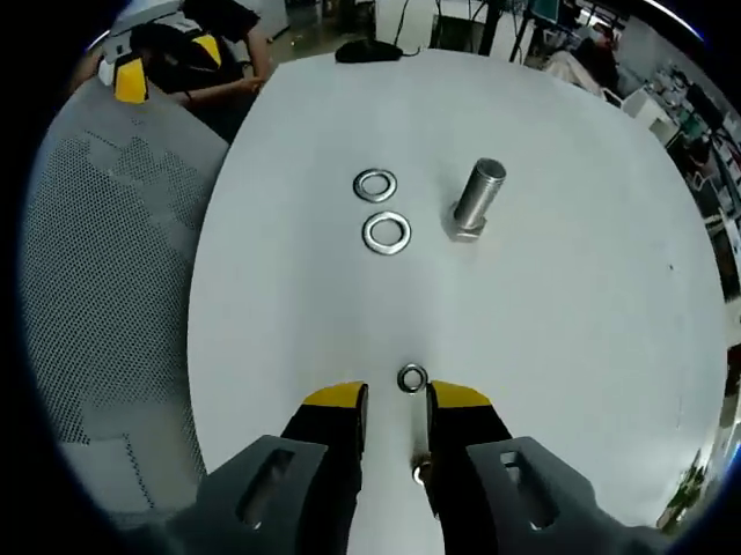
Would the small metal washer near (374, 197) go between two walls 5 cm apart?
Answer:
yep
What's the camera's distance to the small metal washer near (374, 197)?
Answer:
18.8 cm
